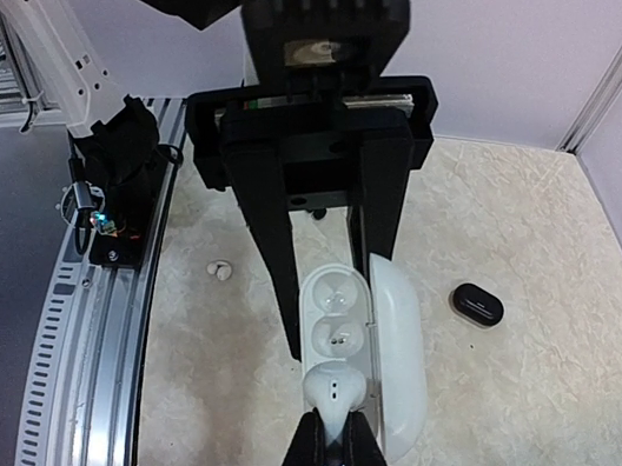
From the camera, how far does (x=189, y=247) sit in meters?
0.467

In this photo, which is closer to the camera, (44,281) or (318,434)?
(318,434)

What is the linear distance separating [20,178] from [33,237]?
125 mm

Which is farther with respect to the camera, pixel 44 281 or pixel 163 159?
pixel 163 159

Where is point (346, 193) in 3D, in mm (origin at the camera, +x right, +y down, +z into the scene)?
(17, -18, 186)

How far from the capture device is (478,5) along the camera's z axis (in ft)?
1.569

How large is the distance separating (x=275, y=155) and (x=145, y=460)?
1.131 ft

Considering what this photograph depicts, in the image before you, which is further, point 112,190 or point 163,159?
point 163,159

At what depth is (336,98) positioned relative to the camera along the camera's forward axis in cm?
14.7

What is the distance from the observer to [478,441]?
1.187 feet

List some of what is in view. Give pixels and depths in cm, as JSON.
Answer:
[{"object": "charging case", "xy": [339, 307], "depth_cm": 13.0}, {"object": "white earbud", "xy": [331, 386], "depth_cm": 9.0}]

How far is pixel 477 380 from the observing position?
0.402m

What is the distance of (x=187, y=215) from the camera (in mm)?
492

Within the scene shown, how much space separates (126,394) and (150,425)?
41mm

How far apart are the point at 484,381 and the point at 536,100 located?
0.506 meters

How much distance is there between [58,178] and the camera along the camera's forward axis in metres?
0.504

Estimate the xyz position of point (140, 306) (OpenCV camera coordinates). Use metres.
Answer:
(-0.190, 0.082, 0.417)

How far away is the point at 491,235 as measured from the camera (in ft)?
1.708
